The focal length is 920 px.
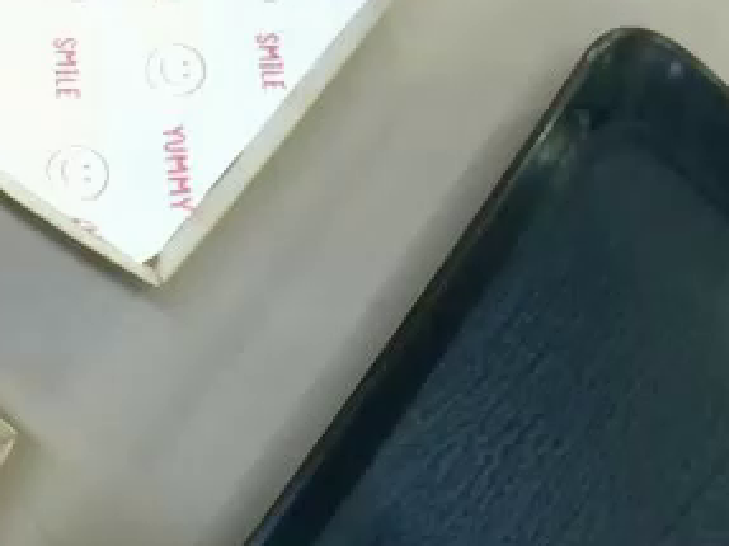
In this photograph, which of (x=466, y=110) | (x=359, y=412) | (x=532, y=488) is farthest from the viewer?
(x=466, y=110)

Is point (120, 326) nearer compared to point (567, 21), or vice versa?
point (120, 326)

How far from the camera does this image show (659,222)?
0.29 meters

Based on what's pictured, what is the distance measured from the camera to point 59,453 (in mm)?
234

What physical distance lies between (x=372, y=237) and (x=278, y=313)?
0.119ft

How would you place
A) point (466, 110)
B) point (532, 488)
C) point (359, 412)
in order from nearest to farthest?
point (359, 412)
point (532, 488)
point (466, 110)

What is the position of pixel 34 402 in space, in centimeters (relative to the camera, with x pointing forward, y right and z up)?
(23.5, -8.9, -3.5)

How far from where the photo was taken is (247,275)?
0.26 meters

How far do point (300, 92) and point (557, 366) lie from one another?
109 millimetres

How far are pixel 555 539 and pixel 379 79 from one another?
148 mm

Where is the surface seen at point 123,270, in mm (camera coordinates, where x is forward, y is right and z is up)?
(249, -67, 1)

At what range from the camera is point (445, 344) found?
0.858ft

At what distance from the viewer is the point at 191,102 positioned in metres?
0.26

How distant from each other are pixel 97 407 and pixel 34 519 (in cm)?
3.5

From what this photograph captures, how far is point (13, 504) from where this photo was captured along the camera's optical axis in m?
0.23

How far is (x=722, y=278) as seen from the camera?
29.6cm

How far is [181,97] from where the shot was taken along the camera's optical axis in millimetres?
262

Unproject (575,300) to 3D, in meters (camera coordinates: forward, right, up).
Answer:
(0.278, 0.065, -0.008)

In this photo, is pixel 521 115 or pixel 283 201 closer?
pixel 283 201

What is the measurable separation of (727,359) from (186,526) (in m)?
0.18

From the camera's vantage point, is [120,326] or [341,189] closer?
[120,326]

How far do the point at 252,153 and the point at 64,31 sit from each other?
0.07m

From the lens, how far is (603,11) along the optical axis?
0.31 metres
